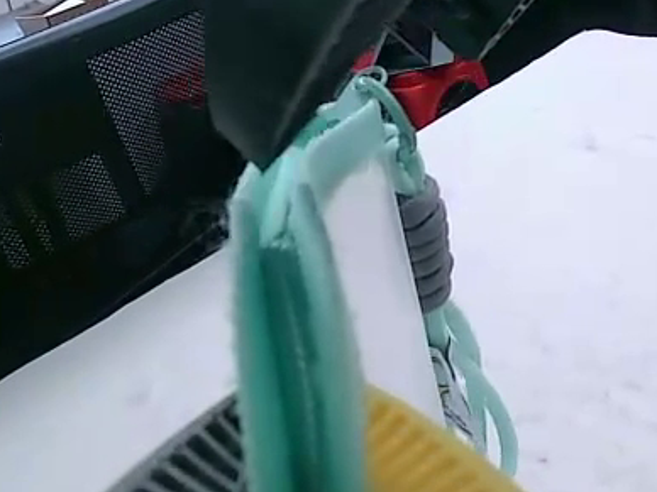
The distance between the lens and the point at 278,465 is 11 cm.
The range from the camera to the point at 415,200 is 18 cm.
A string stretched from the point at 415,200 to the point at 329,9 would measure 10 cm.
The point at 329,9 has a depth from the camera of 8 cm.
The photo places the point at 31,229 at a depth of 65 cm.
